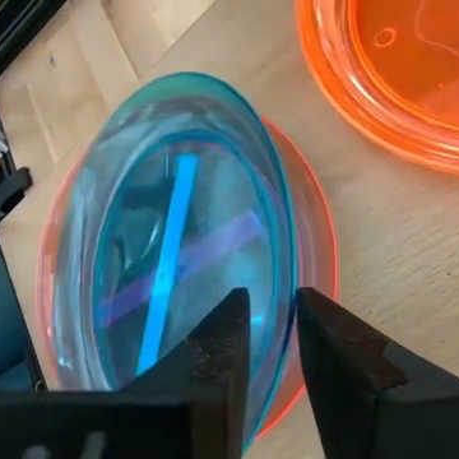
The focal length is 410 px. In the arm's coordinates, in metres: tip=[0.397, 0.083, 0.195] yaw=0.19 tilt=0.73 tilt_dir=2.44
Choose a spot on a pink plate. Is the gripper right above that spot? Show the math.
Pink plate: pixel (315, 255)
Where the gripper would land: (338, 304)
Error right in the image ≈ -0.006 m
Error up in the image ≈ 0.018 m
Image right, in the arm's axes = (cos(yaw), sin(yaw)) = (cos(0.19), sin(0.19)) = (0.982, 0.189)
Image up, in the arm's axes = (-sin(yaw), cos(yaw)) = (-0.189, 0.982)
Move = error right * image right + error up * image up = -0.006 * (0.982, 0.189) + 0.018 * (-0.189, 0.982) = (-0.009, 0.017) m
Target = tip + move = (0.397, 0.083) + (-0.009, 0.017) = (0.388, 0.100) m
Distance to move = sqrt((-0.009)^2 + 0.017^2) = 0.019 m
Lined up (within 0.02 m)? 0.019 < 0.02, so yes
